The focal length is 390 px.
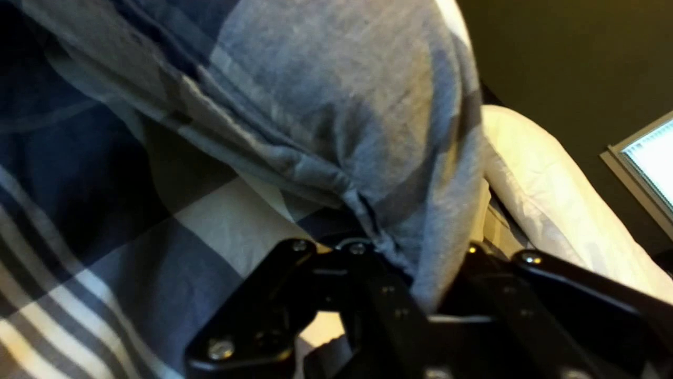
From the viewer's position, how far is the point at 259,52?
11.3 centimetres

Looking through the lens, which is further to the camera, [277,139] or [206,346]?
[277,139]

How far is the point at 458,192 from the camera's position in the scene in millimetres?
113

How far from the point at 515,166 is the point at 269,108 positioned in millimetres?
529

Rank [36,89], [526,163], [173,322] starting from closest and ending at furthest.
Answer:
[173,322] → [36,89] → [526,163]

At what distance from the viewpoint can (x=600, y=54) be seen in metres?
2.15

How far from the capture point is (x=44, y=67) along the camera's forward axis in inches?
8.36

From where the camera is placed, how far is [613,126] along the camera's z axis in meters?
2.26

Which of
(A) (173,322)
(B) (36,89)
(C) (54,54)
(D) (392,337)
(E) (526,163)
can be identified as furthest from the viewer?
(E) (526,163)

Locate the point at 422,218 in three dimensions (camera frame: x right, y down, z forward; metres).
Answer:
(0.026, 0.009, 0.121)

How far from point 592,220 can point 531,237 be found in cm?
11.3

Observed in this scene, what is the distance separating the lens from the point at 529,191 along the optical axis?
22.33 inches

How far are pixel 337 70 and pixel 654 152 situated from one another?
2.82 m

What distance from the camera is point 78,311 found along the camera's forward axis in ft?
0.50

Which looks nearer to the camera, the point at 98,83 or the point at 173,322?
the point at 173,322

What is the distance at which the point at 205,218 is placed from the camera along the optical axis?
22.5cm

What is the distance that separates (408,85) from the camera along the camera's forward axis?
112 millimetres

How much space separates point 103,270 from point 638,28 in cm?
266.9

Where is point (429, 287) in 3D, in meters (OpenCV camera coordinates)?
(0.024, 0.026, 0.103)

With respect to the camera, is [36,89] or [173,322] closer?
[173,322]

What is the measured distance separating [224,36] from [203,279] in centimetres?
13.0

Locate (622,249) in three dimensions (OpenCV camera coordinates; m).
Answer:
(0.458, 0.095, 0.624)

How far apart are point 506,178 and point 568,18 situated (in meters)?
2.12
